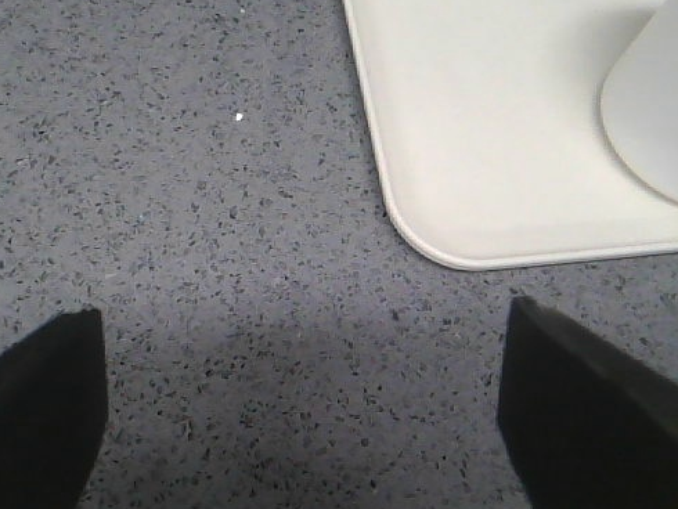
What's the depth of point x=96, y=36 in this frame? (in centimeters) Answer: 29.4
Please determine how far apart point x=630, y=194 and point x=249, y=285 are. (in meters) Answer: 0.171
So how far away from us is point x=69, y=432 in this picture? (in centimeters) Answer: 9.4
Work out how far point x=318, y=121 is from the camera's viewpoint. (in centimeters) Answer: 29.5
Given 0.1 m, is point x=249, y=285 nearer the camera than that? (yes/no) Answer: no
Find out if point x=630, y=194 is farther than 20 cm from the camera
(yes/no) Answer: yes
